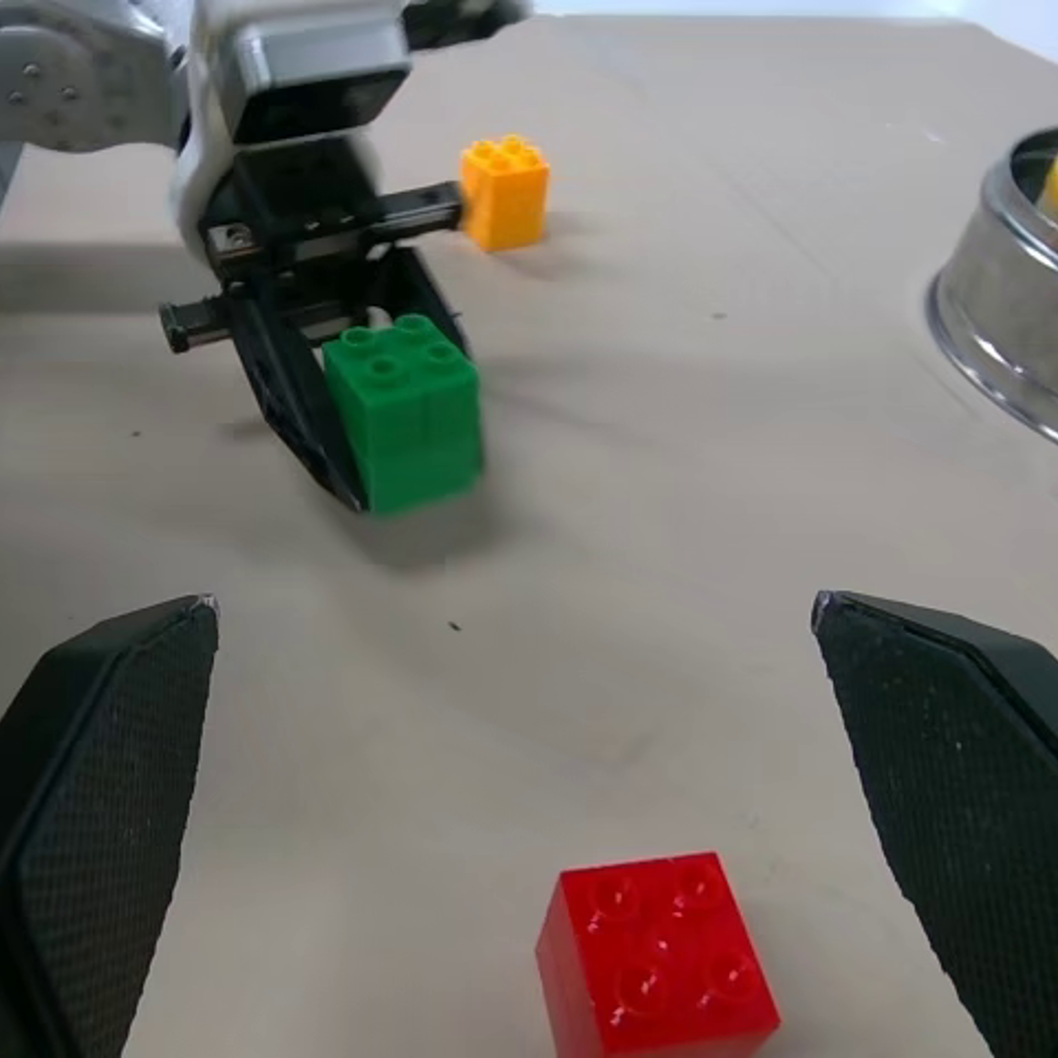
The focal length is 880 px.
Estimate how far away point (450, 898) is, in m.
0.18
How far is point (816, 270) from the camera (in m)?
0.40
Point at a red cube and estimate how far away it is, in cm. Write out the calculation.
Position in the image: (657, 957)
Opposite edges: (541, 977), (757, 950)
Apparent size = √((757 − 541)² + (977 − 950)²) = 218 px
True size ≈ 4.0 cm
Depth = focal length × true size / apparent size = 880 × 4.0 / 218 = 16.1 cm
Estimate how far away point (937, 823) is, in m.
0.08
